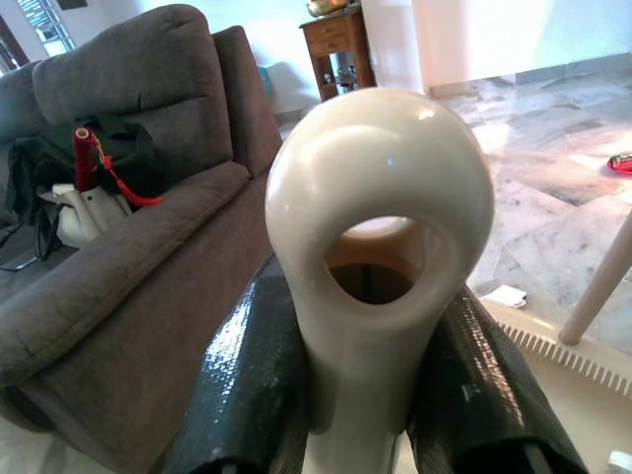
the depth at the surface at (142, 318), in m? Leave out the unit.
0.844
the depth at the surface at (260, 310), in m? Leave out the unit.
0.066
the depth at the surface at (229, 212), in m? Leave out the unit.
1.007
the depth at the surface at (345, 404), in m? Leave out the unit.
0.069
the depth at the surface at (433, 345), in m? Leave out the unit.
0.065
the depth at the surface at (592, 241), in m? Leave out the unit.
1.194
